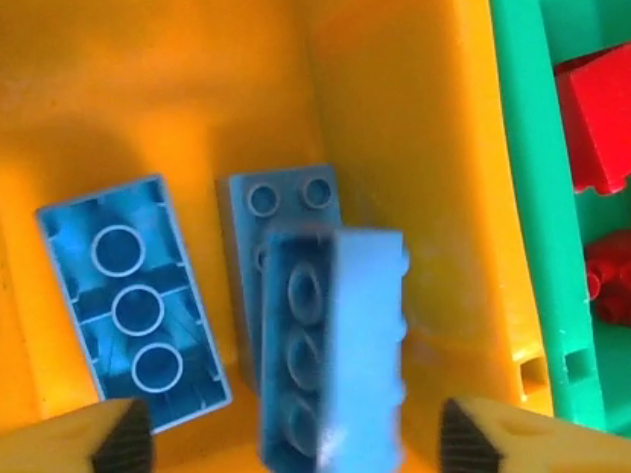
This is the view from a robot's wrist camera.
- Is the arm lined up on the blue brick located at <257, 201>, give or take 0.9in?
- Yes
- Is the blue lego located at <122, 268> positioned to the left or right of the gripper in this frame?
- I'd say left.
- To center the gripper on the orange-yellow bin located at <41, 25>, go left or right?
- Should be left.
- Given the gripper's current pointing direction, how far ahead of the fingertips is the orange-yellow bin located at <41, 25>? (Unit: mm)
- 100mm along the approach axis.
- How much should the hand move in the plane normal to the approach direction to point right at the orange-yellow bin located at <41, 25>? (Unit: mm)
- Move 70mm left and 46mm up.
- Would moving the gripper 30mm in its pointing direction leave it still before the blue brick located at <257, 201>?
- Yes
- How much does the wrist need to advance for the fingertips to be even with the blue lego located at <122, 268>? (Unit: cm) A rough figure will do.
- The blue lego located at <122, 268>: 5cm.
